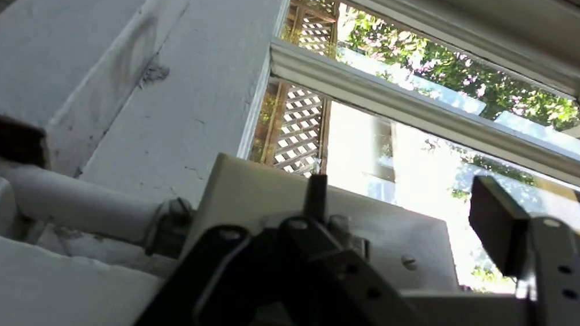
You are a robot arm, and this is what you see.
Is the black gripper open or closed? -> It looks open.
Between the screw seen at column 408, row 263 and the pale pipe seen at column 88, row 202, what's the distance? Measure in inches. Say it as you would aloud. -> five inches
What's the length of the vector from the spot seen at column 386, row 232 to the spot at pixel column 351, row 33? Measure in inches. Say it as you would aloud. -> twelve inches
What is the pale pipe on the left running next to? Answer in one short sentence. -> The pipe runs next to a white-painted wall.
The pale pipe seen at column 88, row 202: less than 10 inches from camera? (Y/N) -> Y
I want to know how far the spot seen at column 386, row 232 is from the camera. Measure in inches. Say it as you would aloud. -> seven inches
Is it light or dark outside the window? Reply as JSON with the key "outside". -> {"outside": "light"}
